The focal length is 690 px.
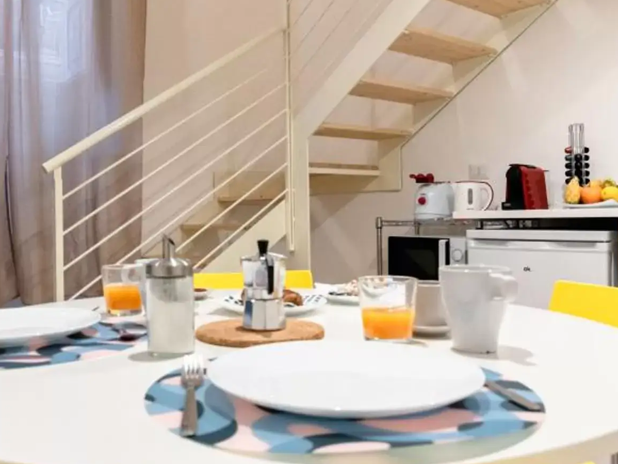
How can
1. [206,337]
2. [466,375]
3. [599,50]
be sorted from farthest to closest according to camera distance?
[599,50], [206,337], [466,375]

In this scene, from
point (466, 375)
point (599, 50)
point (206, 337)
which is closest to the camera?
point (466, 375)

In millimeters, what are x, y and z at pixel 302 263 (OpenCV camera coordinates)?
(-47, 150, 3464)

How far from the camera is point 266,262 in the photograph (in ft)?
3.50

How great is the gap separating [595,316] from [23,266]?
7.94 ft

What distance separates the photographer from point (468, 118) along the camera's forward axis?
367 centimetres

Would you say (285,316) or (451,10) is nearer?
(285,316)

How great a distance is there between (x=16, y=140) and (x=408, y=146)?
6.92 feet

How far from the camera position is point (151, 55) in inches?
144

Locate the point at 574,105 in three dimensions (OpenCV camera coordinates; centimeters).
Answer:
(120, -58, 325)

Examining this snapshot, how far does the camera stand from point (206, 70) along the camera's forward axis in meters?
3.05

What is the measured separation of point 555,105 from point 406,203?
98cm

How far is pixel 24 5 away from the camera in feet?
9.79

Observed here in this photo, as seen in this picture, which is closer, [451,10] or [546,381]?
[546,381]

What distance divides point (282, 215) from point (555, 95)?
140 centimetres

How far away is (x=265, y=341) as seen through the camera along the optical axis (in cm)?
94

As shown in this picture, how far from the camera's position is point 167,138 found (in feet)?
12.3

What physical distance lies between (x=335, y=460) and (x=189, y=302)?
0.42m

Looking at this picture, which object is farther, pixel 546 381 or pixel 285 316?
pixel 285 316

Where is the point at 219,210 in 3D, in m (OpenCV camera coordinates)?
(-0.51, -0.12, 3.81)

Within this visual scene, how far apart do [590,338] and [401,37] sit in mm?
2455

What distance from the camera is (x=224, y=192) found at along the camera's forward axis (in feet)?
12.3

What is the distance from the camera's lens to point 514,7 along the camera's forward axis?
339 centimetres
